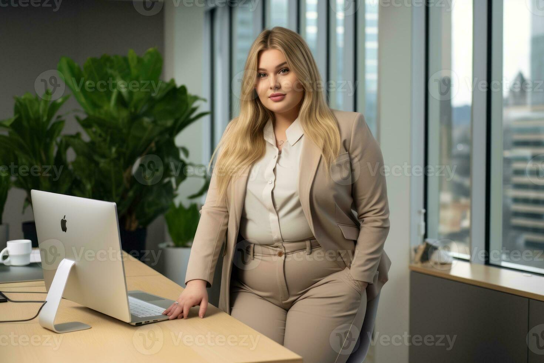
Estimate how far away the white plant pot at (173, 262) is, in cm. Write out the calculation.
Opposite edges: (180, 247), (180, 286)
Actual size ≈ 28.8 cm
Apparent size = 286 - 247 = 39 px
Focal length ≈ 520 px
Depth = focal length · actual size / apparent size = 520 · 28.8 / 39 = 384.0 cm
